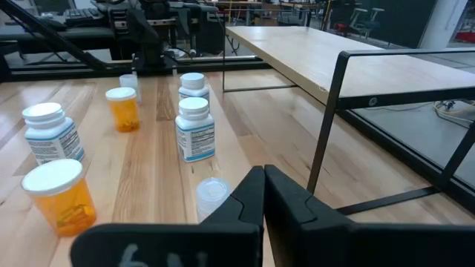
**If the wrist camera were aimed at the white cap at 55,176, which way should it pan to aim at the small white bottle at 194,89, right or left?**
right

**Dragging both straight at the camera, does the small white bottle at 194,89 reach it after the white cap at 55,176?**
yes

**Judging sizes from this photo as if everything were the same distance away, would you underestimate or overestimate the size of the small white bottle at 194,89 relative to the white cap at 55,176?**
underestimate

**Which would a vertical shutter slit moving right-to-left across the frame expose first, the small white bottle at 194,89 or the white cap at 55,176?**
the small white bottle

